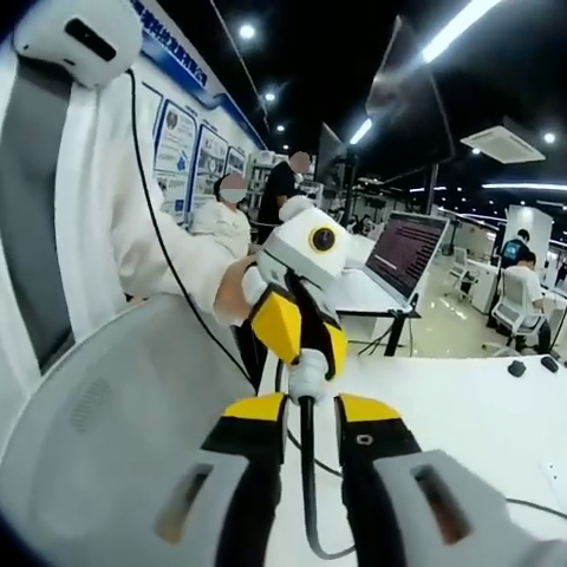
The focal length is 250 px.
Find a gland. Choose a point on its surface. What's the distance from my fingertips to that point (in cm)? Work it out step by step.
Where the fingertips would meet: at (322, 399), depth ≈ 12.5 cm
Gland: at (307, 376), depth ≈ 11.9 cm
Ahead = object depth − fingertip depth = 11.9 − 12.5 = -0.6 cm
Right of the fingertips ≈ -0.8 cm
Down from the fingertips ≈ -1.6 cm
Distance = √(ahead² + right² + down²) = √((-0.6)² + (-0.8)² + (-1.6)²) = 1.9 cm
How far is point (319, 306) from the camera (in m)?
0.20
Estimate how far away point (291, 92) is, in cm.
307.9
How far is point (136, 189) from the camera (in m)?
0.24
